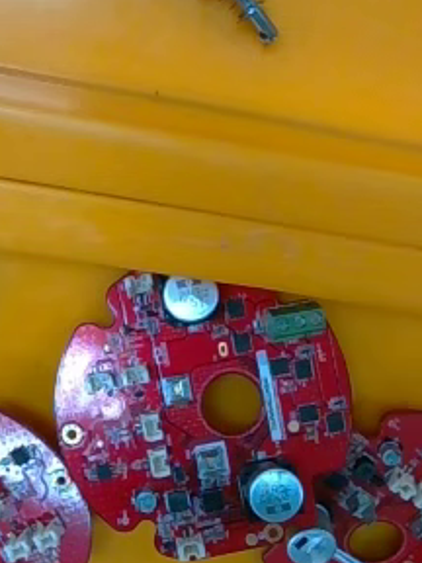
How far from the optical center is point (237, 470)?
234 millimetres

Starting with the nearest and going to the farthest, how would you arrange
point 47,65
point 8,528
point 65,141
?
point 65,141, point 47,65, point 8,528

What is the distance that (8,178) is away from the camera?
6.39 inches

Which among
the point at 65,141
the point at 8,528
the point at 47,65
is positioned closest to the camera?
the point at 65,141

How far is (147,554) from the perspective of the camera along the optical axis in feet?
0.860

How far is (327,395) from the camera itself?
9.38 inches

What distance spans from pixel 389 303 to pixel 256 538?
9.5 centimetres

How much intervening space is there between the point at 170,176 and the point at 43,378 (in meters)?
0.102

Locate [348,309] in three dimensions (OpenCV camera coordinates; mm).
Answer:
(43, 9, 245)

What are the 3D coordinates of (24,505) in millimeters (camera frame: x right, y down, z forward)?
(-60, 72, 237)

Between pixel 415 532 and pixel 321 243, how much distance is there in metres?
0.136

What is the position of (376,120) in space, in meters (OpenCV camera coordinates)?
(0.048, -0.046, 0.234)

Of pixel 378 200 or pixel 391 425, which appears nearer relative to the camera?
pixel 378 200

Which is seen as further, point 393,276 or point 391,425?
point 391,425

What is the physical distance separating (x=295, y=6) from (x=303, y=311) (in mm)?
85

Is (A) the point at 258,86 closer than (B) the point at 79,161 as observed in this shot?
No

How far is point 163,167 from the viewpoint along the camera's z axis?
166mm

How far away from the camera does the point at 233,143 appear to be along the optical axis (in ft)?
0.556

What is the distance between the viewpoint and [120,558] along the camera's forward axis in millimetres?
261

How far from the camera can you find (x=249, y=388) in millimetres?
241

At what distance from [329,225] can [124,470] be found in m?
0.104

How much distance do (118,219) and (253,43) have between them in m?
0.084

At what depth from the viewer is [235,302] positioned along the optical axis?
23.5 cm
